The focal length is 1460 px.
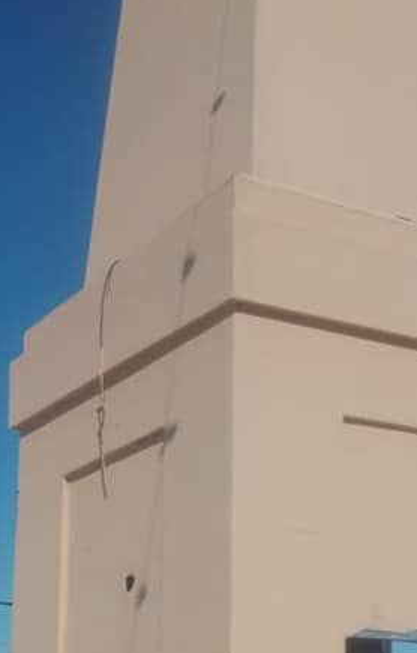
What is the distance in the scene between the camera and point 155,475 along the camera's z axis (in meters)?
6.61

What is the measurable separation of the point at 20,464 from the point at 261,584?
8.90 ft

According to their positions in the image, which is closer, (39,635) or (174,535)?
(174,535)

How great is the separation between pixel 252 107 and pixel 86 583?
8.01 ft

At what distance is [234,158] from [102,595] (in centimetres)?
216

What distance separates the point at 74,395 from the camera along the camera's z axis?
7475mm

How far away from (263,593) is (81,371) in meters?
1.99

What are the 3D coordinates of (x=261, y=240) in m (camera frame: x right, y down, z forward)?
(0.22, -0.36, 6.17)

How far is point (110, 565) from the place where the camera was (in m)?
6.93

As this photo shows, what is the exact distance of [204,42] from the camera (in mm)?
7268

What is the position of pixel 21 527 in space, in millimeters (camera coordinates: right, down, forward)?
(-1020, 1098, 7965)

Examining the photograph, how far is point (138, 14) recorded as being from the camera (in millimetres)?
8085

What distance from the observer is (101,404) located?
7191 mm

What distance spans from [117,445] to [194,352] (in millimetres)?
857

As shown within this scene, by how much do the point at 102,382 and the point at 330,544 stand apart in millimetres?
1668

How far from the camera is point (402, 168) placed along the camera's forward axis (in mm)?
7098

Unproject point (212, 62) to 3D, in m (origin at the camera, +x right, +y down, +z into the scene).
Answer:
(0.02, -1.28, 7.15)

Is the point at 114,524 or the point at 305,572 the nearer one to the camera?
the point at 305,572

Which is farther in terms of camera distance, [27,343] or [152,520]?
[27,343]

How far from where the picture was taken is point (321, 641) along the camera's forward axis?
5.88 m

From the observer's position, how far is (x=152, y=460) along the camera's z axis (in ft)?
21.9
